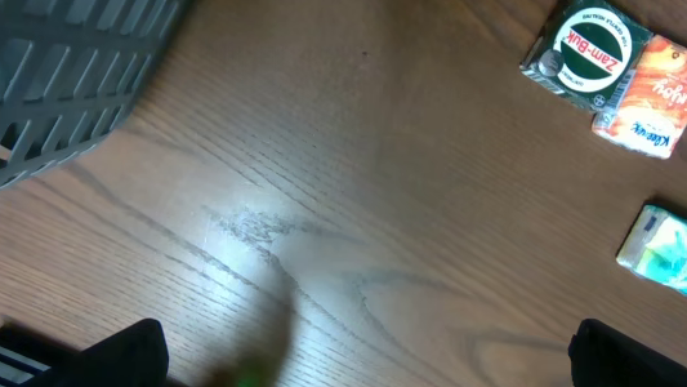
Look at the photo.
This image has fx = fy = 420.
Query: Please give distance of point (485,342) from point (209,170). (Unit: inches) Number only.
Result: 10.7
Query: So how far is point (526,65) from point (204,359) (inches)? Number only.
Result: 13.9
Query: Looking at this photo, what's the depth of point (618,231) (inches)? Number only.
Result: 13.1
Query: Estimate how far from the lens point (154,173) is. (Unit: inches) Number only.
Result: 13.0
